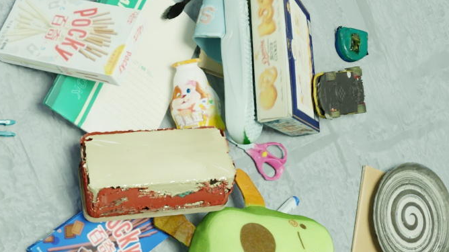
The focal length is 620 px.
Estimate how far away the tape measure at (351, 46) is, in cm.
96.5
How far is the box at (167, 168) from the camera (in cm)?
69.8
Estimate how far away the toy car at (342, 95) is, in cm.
89.4
